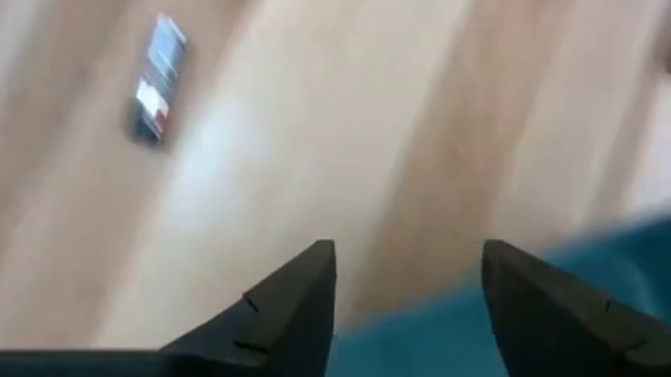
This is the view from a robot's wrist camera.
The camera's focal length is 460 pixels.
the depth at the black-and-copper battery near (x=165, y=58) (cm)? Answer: 19.1
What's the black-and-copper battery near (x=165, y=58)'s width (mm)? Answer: 16
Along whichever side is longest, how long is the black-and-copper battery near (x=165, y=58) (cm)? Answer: 5.3
